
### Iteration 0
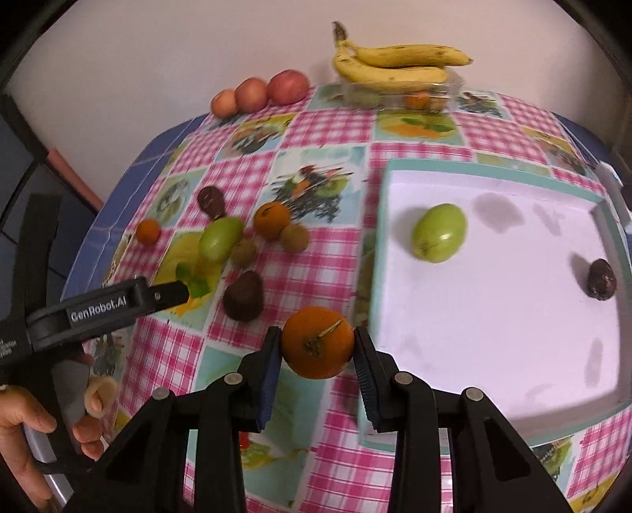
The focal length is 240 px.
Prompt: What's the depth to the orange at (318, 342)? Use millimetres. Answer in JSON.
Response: {"value_mm": 101}

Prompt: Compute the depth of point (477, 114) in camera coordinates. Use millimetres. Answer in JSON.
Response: {"value_mm": 255}

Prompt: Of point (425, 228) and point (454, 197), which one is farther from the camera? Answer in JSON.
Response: {"value": "point (454, 197)"}

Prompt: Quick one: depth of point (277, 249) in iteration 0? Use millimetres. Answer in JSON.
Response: {"value_mm": 227}


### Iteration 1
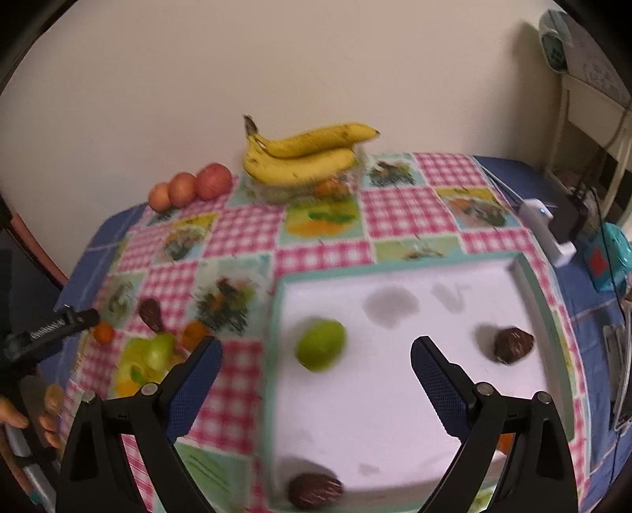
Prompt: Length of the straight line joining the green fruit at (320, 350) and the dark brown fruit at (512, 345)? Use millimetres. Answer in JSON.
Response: {"value_mm": 177}

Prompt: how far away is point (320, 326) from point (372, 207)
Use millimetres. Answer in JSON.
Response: {"value_mm": 207}

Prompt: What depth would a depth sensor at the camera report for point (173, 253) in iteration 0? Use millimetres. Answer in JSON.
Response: {"value_mm": 270}

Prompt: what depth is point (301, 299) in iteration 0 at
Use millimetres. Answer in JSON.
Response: {"value_mm": 197}

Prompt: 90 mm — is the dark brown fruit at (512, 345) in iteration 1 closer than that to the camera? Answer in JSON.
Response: {"value": false}

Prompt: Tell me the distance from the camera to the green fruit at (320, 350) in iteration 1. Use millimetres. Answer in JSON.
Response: {"value_mm": 194}

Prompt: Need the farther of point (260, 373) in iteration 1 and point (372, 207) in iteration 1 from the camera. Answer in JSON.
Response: {"value": "point (372, 207) in iteration 1"}

